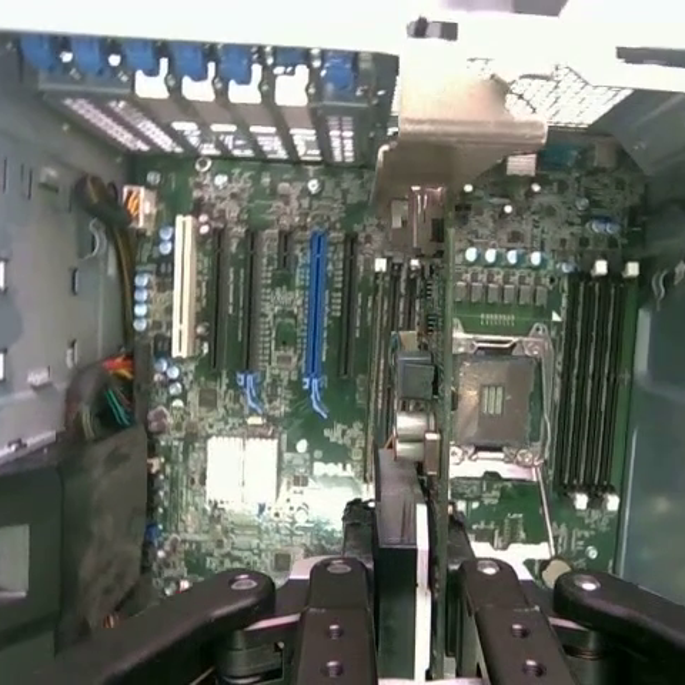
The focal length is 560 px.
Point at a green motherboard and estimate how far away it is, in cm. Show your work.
Pixel: (276, 296)
Opposite edges: (153, 376), (629, 366)
Size in the image = √((629 − 153)² + (376 − 366)²) = 476 px
Real size ≈ 30.3 cm
Distance from the camera = focal length × real size ÷ size in the image = 560 × 30.3 ÷ 476 = 35.6 cm
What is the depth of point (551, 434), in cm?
36.3
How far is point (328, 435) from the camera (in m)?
0.359
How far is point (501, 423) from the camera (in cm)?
36.0
